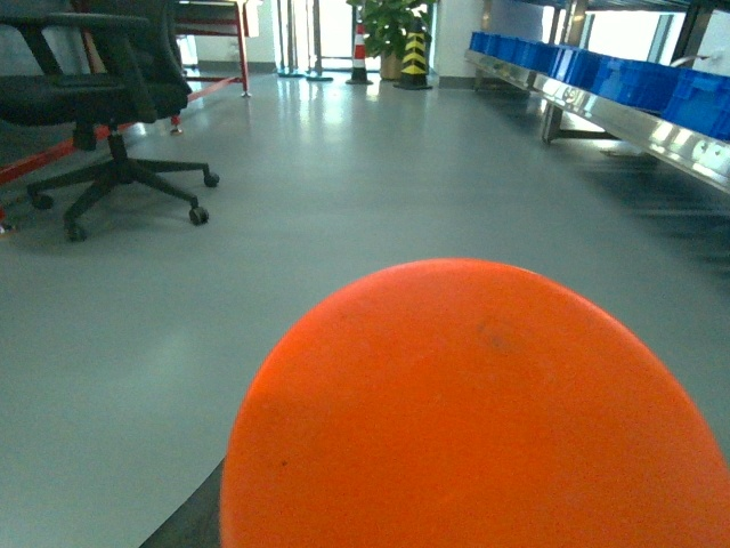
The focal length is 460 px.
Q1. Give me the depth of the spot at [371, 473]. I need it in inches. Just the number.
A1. 2.9

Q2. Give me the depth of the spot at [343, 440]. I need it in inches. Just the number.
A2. 3.0

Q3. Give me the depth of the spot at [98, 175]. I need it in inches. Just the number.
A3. 62.9

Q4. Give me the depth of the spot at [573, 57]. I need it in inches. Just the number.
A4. 79.9

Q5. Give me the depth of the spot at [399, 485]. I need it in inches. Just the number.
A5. 2.8

